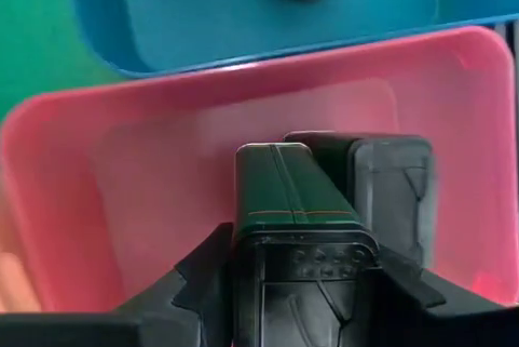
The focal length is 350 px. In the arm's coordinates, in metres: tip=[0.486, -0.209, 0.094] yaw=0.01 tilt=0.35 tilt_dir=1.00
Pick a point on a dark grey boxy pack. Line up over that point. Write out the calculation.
Dark grey boxy pack: pixel (297, 199)
Going straight down, the gripper lands at: (284, 239)
Error right in the picture ≈ -0.003 m
Error up in the picture ≈ 0.015 m
Picture right, in the arm's axes = (cos(yaw), sin(yaw)) = (cos(0.01), sin(0.01)) = (1.000, 0.010)
Picture up, in the arm's axes = (-sin(yaw), cos(yaw)) = (-0.010, 1.000)
Move = error right × picture right + error up × picture up = -0.003 × (1.000, 0.010) + 0.015 × (-0.010, 1.000) = (-0.003, 0.015) m
Goal = tip + move = (0.486, -0.209) + (-0.003, 0.015) = (0.483, -0.194) m
Distance to move = √((-0.003)² + 0.015²) = 0.015 m
Lined up already (within 0.02 m)? 0.015 < 0.02, so yes
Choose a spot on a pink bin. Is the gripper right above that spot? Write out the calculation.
Pink bin: pixel (119, 155)
Going straight down, the gripper lands at: (284, 239)
Error right in the picture ≈ -0.062 m
Error up in the picture ≈ 0.027 m
Picture right, in the arm's axes = (cos(yaw), sin(yaw)) = (cos(0.01), sin(0.01)) = (1.000, 0.010)
Picture up, in the arm's axes = (-sin(yaw), cos(yaw)) = (-0.010, 1.000)
Move = error right × picture right + error up × picture up = -0.062 × (1.000, 0.010) + 0.027 × (-0.010, 1.000) = (-0.062, 0.026) m
Goal = tip + move = (0.486, -0.209) + (-0.062, 0.026) = (0.424, -0.183) m
Distance to move = √((-0.062)² + 0.026²) = 0.067 m
Lined up (within 0.02 m)? 0.067 ≥ 0.02, so no
